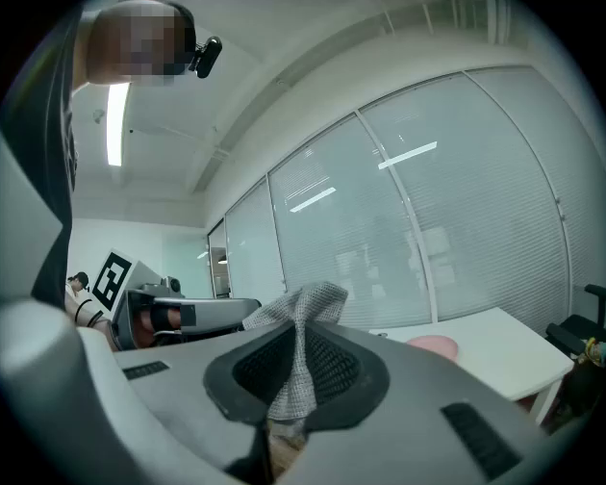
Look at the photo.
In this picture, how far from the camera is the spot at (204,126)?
1535 mm

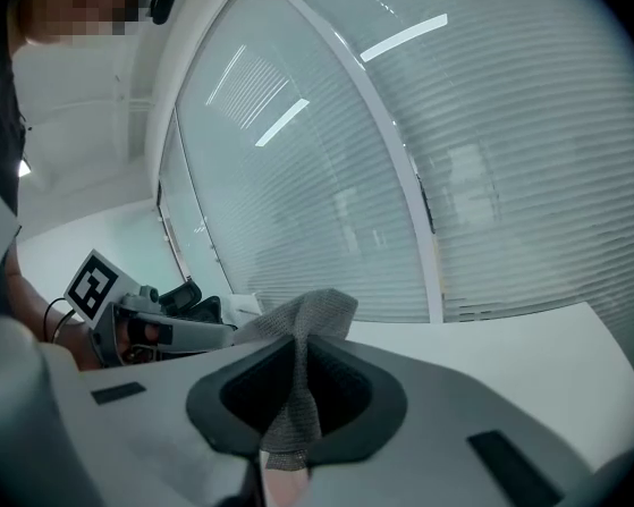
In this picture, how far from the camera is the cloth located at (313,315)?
118 mm

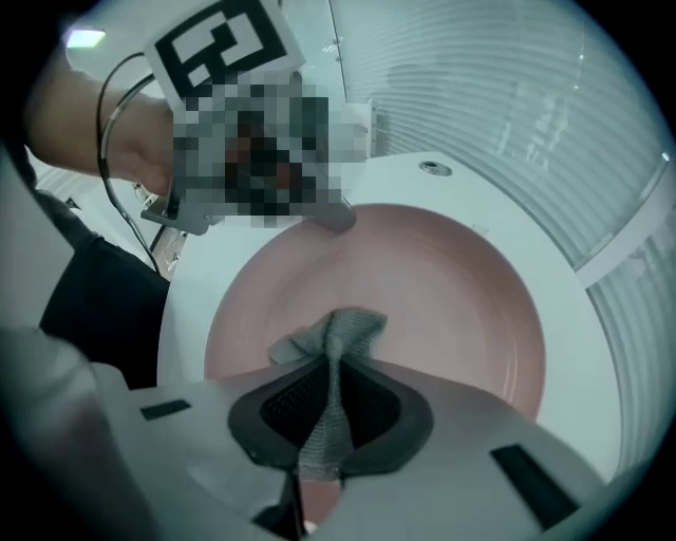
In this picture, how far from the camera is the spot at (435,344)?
108 mm

